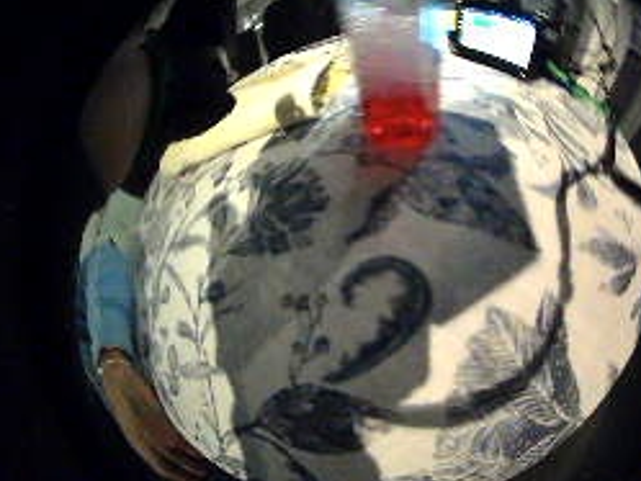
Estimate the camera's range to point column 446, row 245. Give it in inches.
3.8
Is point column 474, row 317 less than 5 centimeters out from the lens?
no
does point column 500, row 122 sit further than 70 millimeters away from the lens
yes
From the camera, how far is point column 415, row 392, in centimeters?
7.2
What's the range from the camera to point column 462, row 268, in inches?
3.5
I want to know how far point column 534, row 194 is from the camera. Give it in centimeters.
8.4
